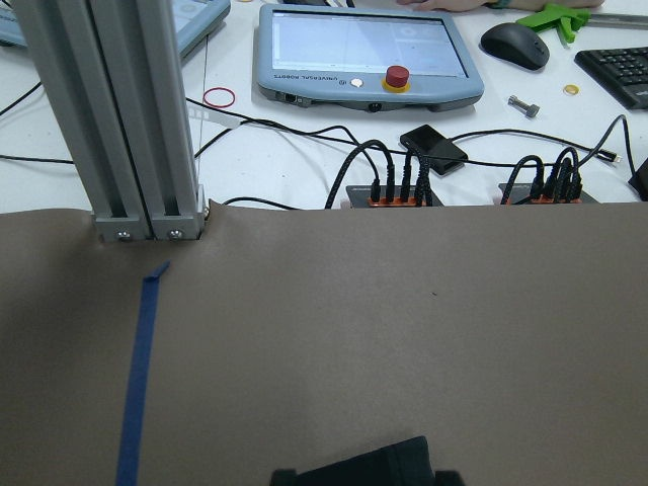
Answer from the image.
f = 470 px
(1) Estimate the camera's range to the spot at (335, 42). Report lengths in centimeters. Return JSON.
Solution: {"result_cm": 65.8}
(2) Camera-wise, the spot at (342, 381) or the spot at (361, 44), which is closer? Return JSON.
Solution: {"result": "spot at (342, 381)"}
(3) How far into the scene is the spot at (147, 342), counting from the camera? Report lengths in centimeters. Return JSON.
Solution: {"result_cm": 27.4}
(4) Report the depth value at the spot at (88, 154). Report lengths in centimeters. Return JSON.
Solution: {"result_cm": 25.4}
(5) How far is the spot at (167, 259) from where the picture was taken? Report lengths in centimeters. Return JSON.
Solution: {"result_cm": 30.9}
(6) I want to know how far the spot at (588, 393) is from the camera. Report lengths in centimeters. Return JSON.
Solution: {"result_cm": 28.3}
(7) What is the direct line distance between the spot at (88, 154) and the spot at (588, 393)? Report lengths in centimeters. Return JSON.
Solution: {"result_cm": 32.1}
